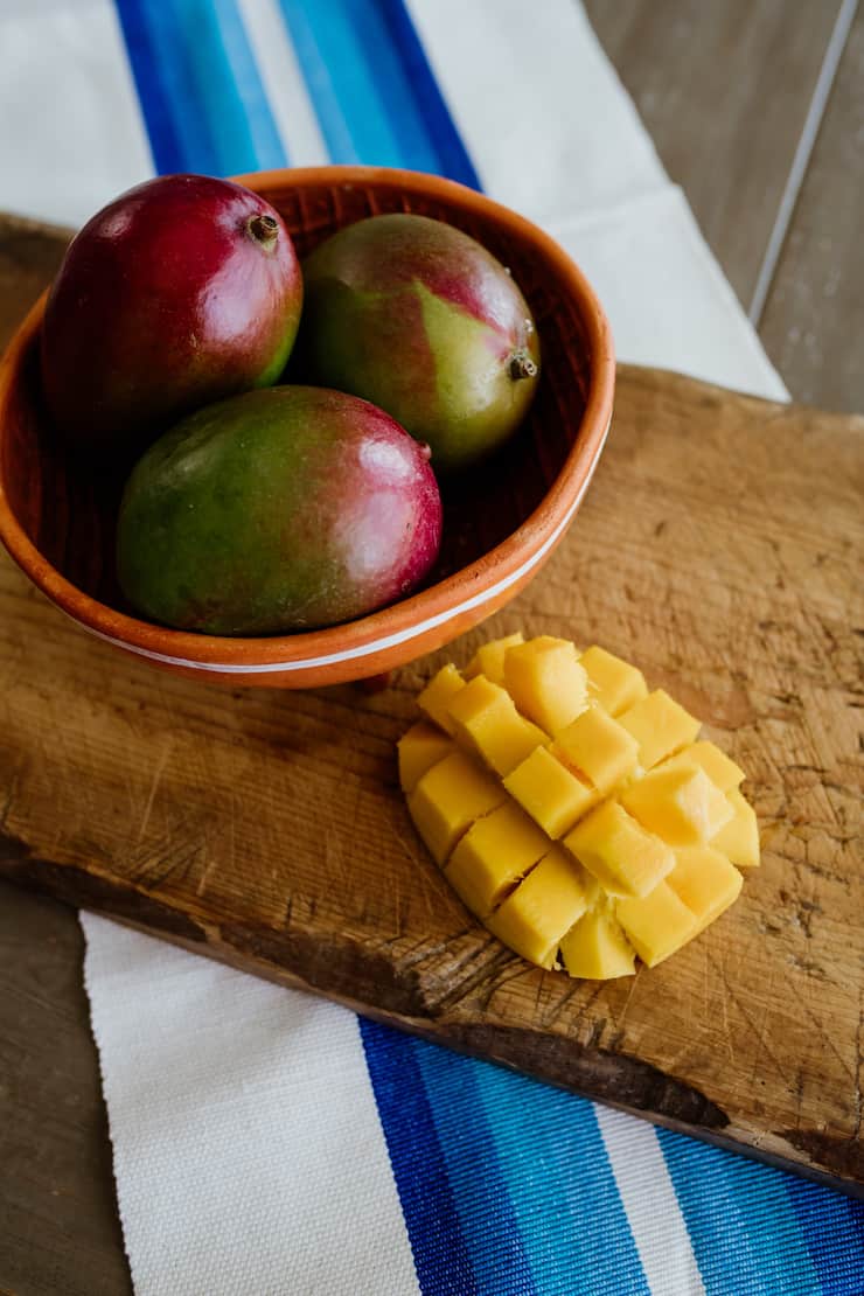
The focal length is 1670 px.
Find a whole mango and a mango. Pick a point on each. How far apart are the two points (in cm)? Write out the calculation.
Whole mango: at (277, 516), depth ≈ 49.0 cm
Mango: at (576, 806), depth ≈ 53.0 cm
Offset across the image ≈ 12.7 cm
Depth offset = 53.0 - 49.0 = 4.0 cm
Total distance = sqrt(offset across the image^2 + depth offset^2) = sqrt(12.7^2 + 4.0^2) = 13.3 cm
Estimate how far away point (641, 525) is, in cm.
64.2
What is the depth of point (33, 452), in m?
0.569
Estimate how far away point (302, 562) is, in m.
0.493
